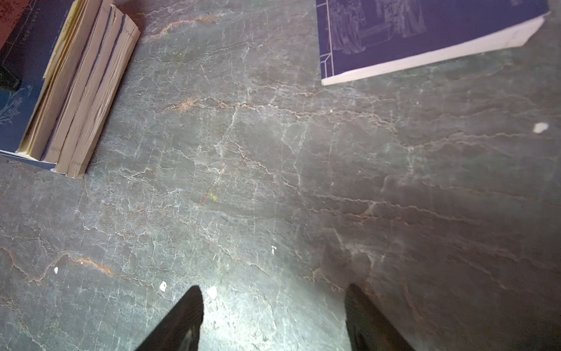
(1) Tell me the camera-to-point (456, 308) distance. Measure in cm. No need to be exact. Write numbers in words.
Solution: Thirteen centimetres
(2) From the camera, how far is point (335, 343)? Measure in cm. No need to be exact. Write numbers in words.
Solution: Fourteen centimetres
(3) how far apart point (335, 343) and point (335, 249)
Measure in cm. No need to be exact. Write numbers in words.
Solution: Five centimetres
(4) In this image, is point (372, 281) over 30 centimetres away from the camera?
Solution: Nope
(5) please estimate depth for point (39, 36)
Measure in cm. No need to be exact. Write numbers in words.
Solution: Twenty-three centimetres
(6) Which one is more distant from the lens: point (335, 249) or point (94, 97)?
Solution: Point (94, 97)
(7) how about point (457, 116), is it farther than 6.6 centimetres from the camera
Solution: Yep
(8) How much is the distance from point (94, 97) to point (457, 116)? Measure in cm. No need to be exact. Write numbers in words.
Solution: Thirty-three centimetres
